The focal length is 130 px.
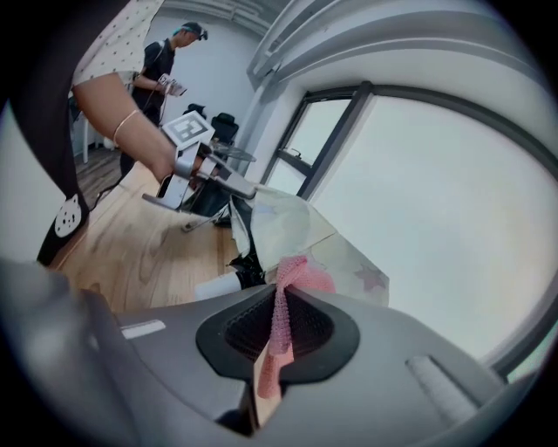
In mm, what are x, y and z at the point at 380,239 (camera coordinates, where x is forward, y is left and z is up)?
(632, -563, -112)

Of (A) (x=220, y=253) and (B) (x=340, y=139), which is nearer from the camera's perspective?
(A) (x=220, y=253)

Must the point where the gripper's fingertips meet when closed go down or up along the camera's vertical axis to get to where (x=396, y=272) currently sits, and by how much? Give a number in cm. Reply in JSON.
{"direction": "down", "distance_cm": 22.4}

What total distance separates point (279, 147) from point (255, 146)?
325 millimetres

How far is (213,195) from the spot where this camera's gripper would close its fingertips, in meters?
0.192

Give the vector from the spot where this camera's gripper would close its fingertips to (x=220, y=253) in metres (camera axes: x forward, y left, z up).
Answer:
(0.129, 0.110, -0.012)

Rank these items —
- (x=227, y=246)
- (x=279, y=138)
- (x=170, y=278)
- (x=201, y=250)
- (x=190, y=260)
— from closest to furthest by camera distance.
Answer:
(x=170, y=278) < (x=190, y=260) < (x=201, y=250) < (x=227, y=246) < (x=279, y=138)

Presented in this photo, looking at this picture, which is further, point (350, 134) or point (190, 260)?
point (350, 134)

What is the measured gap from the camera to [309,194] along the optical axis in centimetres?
111.0

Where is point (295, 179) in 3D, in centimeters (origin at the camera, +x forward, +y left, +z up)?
(135.3, -15.3, 42.9)

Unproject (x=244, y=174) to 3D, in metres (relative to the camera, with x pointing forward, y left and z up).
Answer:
(1.882, 0.546, 0.689)

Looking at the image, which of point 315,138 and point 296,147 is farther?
point 296,147

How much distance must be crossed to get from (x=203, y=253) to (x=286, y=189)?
133.3cm

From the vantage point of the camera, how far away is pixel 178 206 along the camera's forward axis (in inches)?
6.48

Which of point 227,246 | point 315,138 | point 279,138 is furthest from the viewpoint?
point 279,138

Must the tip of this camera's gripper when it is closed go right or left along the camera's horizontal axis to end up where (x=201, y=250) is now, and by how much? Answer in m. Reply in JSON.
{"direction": "left", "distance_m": 0.141}

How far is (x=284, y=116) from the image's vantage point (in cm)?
145.9

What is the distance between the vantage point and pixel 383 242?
0.617 metres

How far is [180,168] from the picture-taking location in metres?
0.155

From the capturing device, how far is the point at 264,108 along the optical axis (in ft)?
5.667

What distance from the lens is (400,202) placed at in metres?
0.560

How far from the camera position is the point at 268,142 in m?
1.636

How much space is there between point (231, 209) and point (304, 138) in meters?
1.473

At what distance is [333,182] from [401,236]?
619mm

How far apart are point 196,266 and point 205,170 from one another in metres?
0.159

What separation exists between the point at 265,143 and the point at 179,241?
178.2 centimetres

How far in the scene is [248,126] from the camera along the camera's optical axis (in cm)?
189.2
